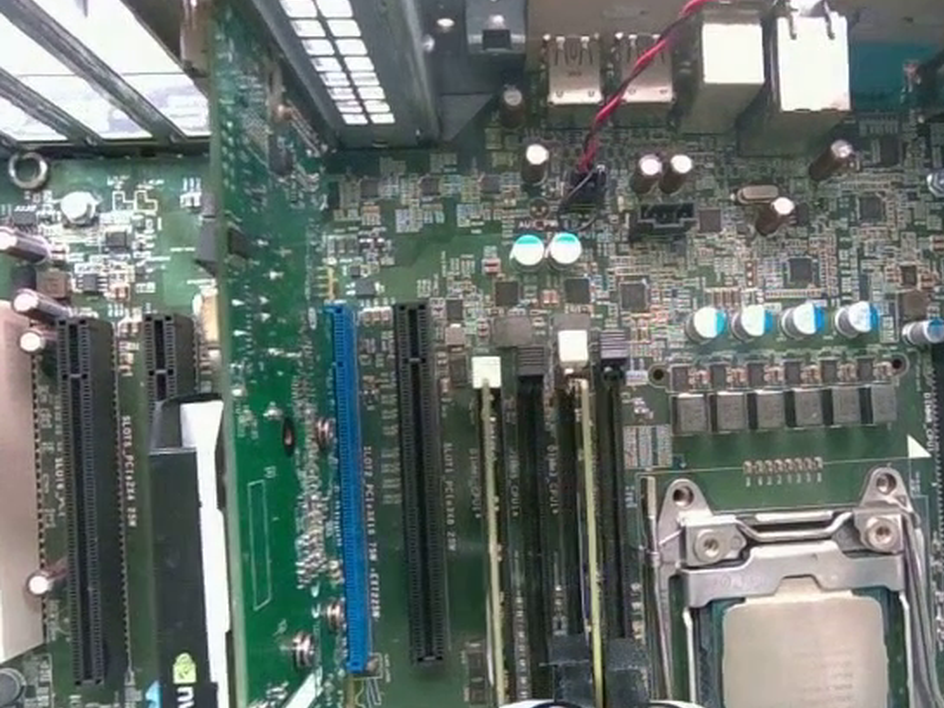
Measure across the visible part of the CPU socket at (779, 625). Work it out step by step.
Real size ≈ 7.7 cm
Edge pixels: (653, 633), (933, 616)
Size in pixels = sqrt((933 - 653)^2 + (633 - 616)^2) = 281 px
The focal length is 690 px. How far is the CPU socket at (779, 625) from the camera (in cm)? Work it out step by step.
Distance = focal length * real size / size in pixels = 690 * 7.7 / 281 = 18.9 cm
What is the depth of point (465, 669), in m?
0.18
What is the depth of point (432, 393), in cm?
17.2
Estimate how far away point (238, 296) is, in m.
0.11
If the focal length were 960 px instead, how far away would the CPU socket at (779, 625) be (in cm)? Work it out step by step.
Distance = focal length * real size / size in pixels = 960 * 7.7 / 281 = 26.3 cm
